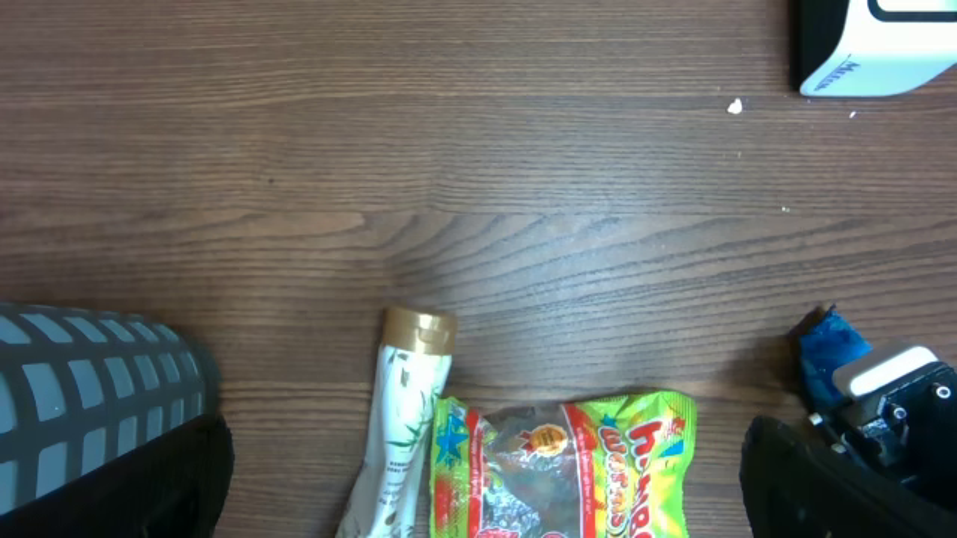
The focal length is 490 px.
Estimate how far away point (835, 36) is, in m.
0.315
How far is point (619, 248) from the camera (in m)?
0.356
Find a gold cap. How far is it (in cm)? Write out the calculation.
Pixel: (420, 329)
Edges: (383, 326), (454, 336)
Size in the image = sqrt((454 - 383)^2 + (336 - 326)^2) = 72 px
Actual size ≈ 4.6 cm
Depth = focal length * actual size / size in the image = 490 * 4.6 / 72 = 31.3 cm
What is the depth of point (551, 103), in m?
0.362
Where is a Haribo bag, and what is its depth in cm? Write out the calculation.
Pixel: (554, 471)
Edges: (431, 464), (688, 464)
Size in the image = 688 - 431 = 257 px
Actual size ≈ 17.2 cm
Depth = focal length * actual size / size in the image = 490 * 17.2 / 257 = 32.8 cm
